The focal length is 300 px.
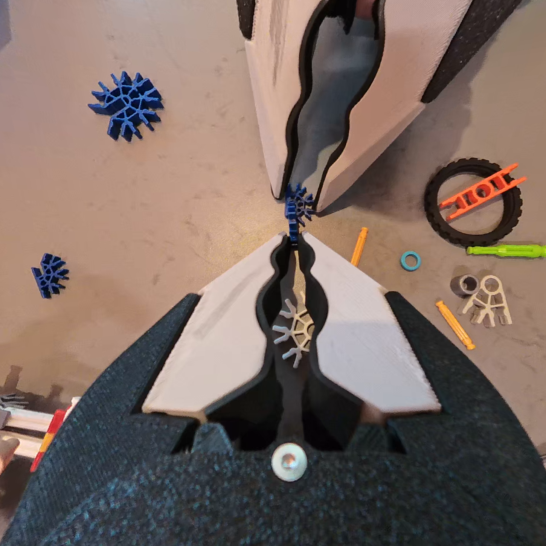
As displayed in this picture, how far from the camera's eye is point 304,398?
0.142m

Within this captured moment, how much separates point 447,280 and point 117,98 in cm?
19.6

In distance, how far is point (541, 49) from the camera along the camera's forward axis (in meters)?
0.153

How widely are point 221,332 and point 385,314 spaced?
46 mm

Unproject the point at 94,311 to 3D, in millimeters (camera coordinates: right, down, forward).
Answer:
(-87, 19, 159)

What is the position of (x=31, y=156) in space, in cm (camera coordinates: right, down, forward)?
(-13.0, -6.4, 17.5)

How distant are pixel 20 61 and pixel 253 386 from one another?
0.765 feet

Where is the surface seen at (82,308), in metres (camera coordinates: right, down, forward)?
(-0.094, 0.018, 0.160)

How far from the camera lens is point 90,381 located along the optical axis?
0.154m

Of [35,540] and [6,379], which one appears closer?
[35,540]

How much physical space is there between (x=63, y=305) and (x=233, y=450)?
142 mm

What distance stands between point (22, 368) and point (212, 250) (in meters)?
0.107

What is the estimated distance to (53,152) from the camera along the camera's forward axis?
6.86 inches

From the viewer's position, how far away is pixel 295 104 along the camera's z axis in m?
0.116

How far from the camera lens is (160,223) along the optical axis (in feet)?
0.532

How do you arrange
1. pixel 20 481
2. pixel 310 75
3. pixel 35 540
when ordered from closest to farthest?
1. pixel 35 540
2. pixel 310 75
3. pixel 20 481

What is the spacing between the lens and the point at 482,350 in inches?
5.37

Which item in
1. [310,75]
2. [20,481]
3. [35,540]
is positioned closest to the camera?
[35,540]

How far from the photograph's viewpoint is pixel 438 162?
0.151 m

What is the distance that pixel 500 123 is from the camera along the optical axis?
0.150 metres

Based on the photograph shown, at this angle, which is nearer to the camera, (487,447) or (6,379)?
(487,447)

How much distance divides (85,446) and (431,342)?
79 millimetres
